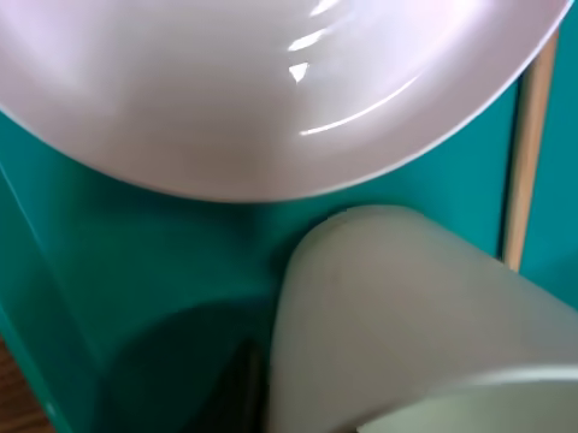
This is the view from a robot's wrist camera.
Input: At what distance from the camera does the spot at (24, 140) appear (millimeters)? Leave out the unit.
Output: 118
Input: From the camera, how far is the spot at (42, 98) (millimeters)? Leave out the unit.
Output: 104
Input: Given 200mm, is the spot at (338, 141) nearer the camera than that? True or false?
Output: True
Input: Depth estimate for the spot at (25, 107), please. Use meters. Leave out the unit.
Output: 0.100
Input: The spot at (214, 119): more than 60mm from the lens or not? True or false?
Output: True
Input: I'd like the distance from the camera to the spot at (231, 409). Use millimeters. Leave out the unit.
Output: 60
